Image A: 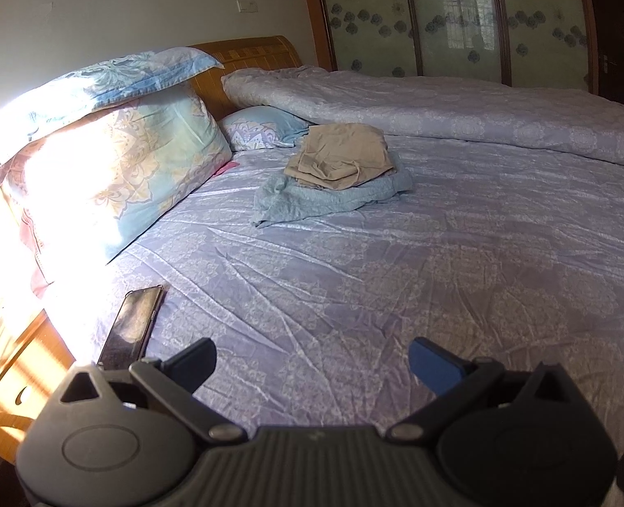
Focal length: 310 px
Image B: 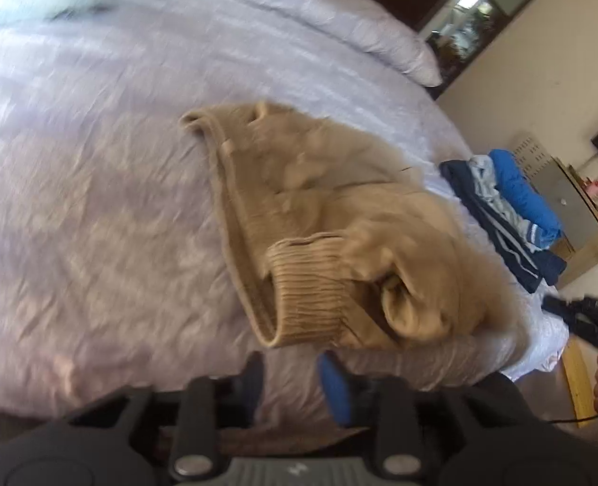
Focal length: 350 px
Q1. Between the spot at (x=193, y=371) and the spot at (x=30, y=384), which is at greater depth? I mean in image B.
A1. The spot at (x=193, y=371)

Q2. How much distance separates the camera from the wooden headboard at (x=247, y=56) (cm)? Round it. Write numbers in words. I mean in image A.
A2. One hundred thirty-one centimetres

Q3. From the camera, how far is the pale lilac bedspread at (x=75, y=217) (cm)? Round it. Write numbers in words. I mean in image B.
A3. Twenty centimetres

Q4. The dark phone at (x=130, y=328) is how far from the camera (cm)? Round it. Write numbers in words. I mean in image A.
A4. Thirty-six centimetres

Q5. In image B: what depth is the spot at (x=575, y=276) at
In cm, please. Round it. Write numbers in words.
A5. One hundred thirty centimetres

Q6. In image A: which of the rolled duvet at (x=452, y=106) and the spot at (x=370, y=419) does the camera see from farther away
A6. The rolled duvet at (x=452, y=106)

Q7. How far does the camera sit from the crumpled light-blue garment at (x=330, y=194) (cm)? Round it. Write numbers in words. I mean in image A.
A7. Fifty-four centimetres

